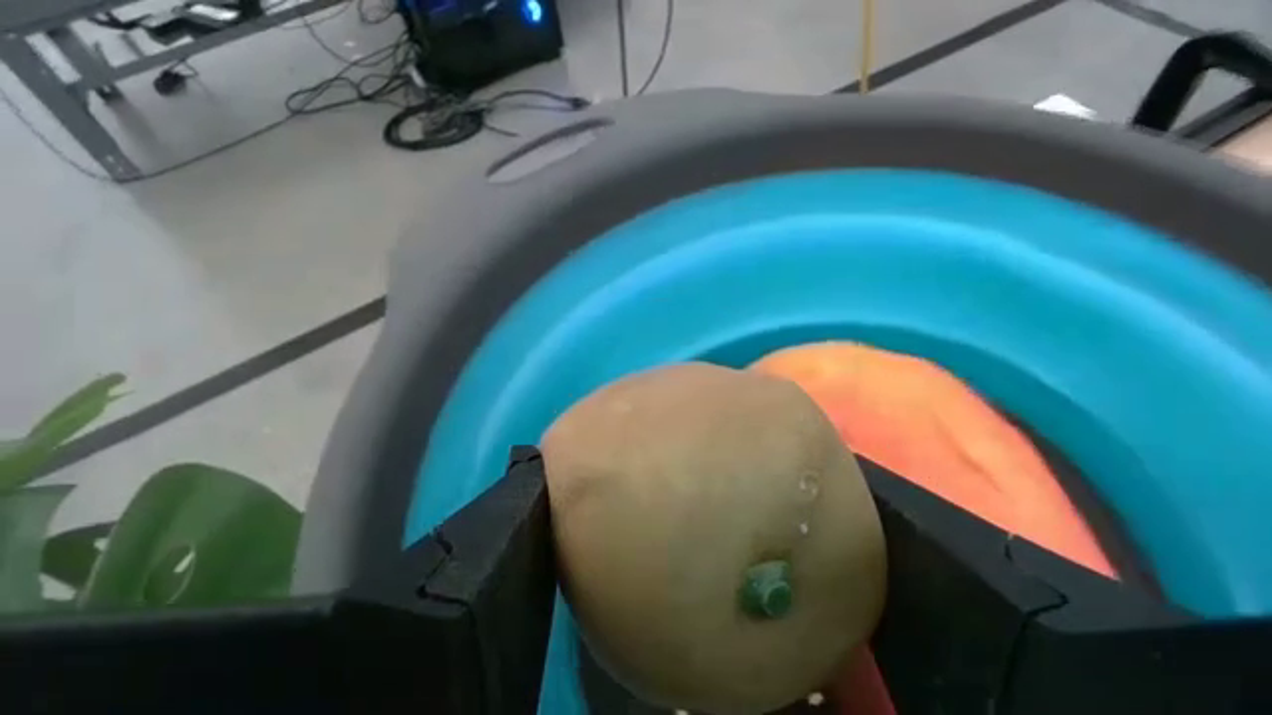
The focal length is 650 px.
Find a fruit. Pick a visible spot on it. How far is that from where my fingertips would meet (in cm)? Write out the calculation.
Where the fingertips would meet: at (700, 476), depth ≈ 11.0 cm
Fruit: at (718, 529), depth ≈ 8.0 cm
Forward = object depth - fingertip depth = 8.0 - 11.0 = -3.0 cm
Right of the fingertips ≈ 0.0 cm
Down from the fingertips ≈ 0.2 cm
Straight-line distance = √(forward² + right² + down²) = √((-3.0)² + 0.0² + 0.2²) = 3.0 cm
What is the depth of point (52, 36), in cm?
206.0
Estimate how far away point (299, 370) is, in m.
1.538
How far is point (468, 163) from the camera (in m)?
1.964
